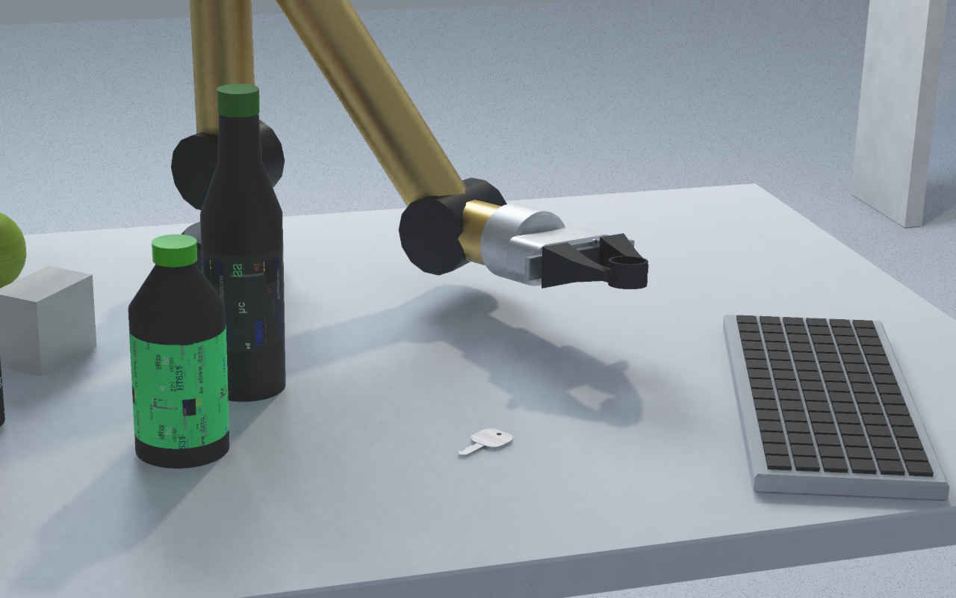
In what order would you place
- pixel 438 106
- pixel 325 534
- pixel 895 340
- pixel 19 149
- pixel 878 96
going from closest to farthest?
pixel 325 534
pixel 895 340
pixel 878 96
pixel 19 149
pixel 438 106

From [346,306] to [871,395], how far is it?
0.453 m

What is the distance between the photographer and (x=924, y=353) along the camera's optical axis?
1.460 metres

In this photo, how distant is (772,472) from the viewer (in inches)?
47.96

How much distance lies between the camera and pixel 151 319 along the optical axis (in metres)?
1.200

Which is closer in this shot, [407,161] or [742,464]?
[742,464]

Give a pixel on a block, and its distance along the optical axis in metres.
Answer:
(46,320), 1.372 metres

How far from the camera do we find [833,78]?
5.159m

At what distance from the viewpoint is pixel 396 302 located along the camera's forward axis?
5.061 ft

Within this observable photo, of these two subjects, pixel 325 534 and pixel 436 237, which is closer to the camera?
pixel 325 534

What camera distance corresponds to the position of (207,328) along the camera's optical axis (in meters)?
1.210

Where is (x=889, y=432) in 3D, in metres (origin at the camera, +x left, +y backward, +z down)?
(-0.291, -1.275, 0.094)

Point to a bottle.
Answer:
(246, 250)

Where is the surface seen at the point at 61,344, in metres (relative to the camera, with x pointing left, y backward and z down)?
(0.322, -1.394, 0.035)

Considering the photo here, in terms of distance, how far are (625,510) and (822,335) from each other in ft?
1.093

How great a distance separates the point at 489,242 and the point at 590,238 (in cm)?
8.5

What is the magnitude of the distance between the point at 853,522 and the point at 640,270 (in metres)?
0.282

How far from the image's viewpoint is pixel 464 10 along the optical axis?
593.7cm

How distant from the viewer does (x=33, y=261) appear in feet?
5.309
